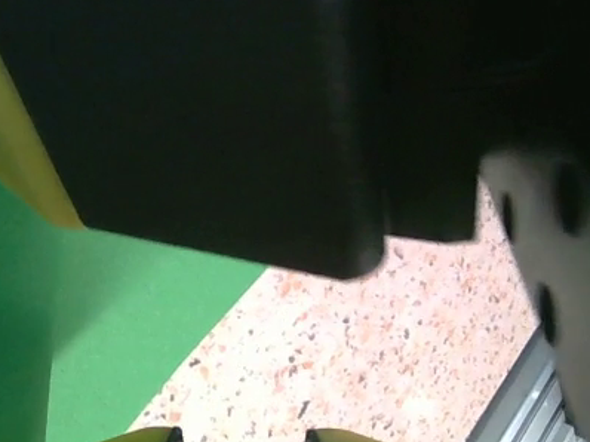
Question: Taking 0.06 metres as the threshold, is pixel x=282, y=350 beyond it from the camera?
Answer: Yes.

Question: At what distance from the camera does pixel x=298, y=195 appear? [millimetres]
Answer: Pixel x=298, y=195 sits about 59 millimetres away.

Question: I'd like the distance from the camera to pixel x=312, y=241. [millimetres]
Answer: Somewhere near 62 millimetres.

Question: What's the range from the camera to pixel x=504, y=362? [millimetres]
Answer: Roughly 255 millimetres from the viewpoint.

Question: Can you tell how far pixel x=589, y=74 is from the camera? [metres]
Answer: Around 0.050 metres.

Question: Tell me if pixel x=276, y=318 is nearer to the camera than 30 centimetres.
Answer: Yes.

